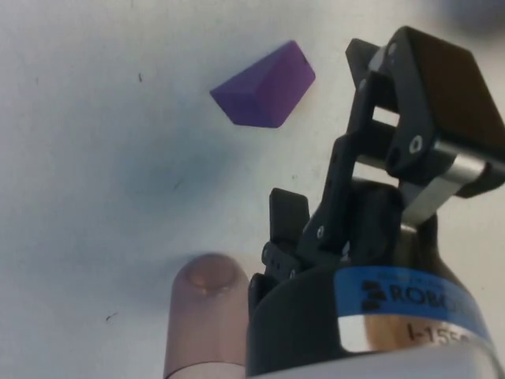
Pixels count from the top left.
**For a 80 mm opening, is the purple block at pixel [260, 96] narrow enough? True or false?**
True.

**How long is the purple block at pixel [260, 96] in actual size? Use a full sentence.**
Measured end to end, the purple block at pixel [260, 96] is approximately 57 mm.

